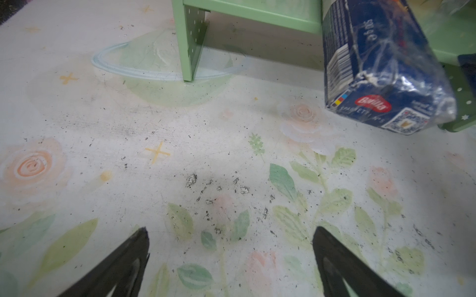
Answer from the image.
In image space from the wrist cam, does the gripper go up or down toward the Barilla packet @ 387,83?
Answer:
Up
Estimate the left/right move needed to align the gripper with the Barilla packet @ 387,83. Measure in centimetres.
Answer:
Right 9.8 cm
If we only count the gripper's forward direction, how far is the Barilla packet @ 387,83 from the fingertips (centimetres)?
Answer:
4.8 cm
